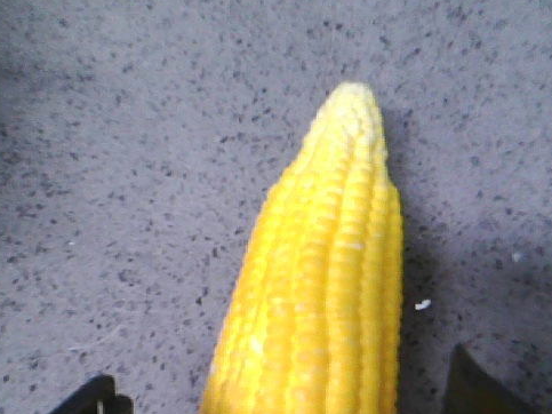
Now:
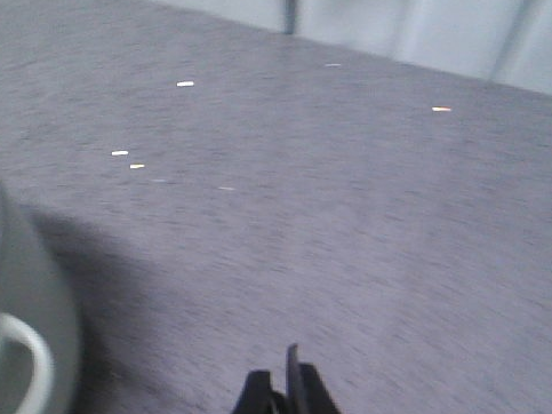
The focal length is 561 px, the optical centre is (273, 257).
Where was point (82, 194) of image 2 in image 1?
out of view
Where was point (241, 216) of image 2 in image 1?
out of view
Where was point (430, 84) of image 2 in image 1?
out of view
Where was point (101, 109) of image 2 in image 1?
out of view
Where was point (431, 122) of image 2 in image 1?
out of view
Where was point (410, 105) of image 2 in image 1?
out of view
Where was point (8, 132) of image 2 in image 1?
out of view
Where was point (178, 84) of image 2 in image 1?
out of view
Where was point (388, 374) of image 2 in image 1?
out of view
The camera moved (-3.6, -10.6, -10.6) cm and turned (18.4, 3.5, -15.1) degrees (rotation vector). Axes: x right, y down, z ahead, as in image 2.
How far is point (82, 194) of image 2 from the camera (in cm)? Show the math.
Same point in image 1: out of view, so can't triangulate
Estimated depth ≈ 43.3 cm
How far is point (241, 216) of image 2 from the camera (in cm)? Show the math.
Same point in image 1: out of view, so can't triangulate
Estimated depth ≈ 42.1 cm
